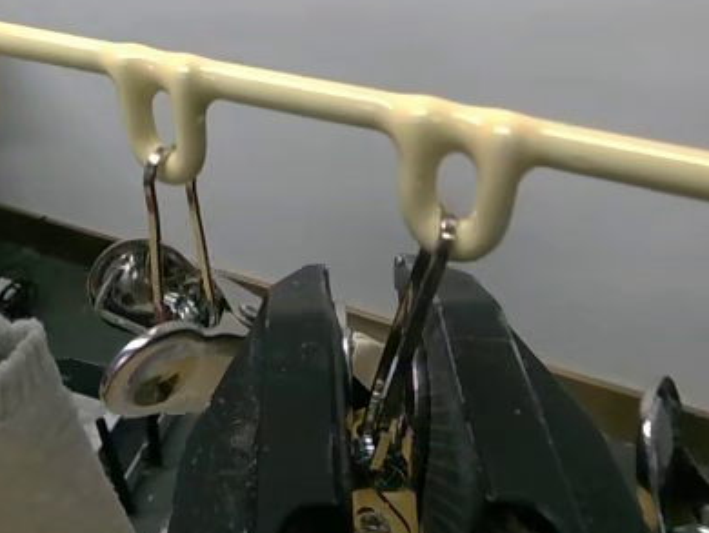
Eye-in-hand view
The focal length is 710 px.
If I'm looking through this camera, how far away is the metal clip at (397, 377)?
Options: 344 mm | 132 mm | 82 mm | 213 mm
82 mm
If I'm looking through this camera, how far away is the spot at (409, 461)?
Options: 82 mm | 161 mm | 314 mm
82 mm
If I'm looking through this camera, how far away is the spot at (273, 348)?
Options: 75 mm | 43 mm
75 mm
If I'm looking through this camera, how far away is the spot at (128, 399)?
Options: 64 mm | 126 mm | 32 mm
126 mm
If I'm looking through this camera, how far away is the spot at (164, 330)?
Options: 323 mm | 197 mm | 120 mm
120 mm
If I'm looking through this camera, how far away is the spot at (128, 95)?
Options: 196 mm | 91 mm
91 mm
